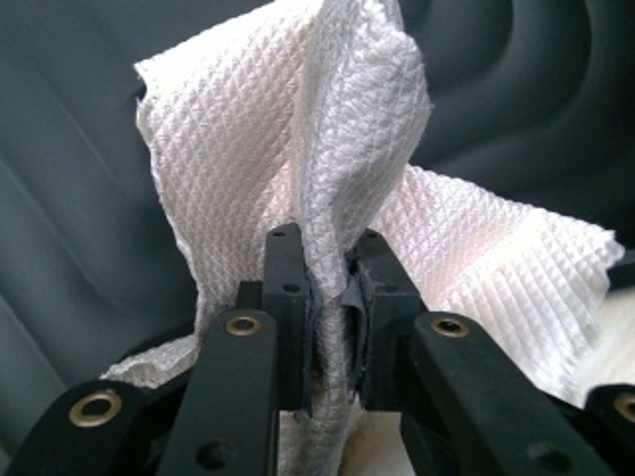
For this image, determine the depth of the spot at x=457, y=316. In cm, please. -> 7.7cm.
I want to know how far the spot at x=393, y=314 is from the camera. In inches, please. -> 3.1in.
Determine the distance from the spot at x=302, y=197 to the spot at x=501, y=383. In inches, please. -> 2.1in.
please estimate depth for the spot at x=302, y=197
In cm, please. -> 9.3cm.
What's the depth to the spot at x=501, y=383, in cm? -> 6.0cm.
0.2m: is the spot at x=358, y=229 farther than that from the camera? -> Nope.
